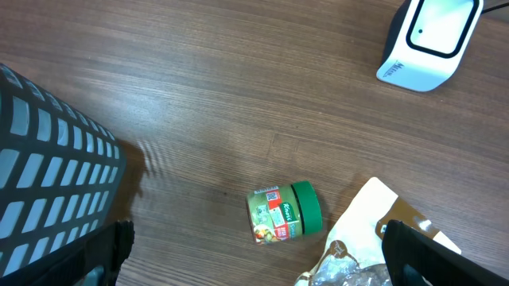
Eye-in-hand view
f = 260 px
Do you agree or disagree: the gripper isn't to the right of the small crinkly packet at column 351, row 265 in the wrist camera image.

agree

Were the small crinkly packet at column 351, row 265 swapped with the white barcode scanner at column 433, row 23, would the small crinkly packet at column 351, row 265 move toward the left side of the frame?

no

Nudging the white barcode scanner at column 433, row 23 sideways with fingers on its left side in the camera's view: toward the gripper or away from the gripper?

away from the gripper

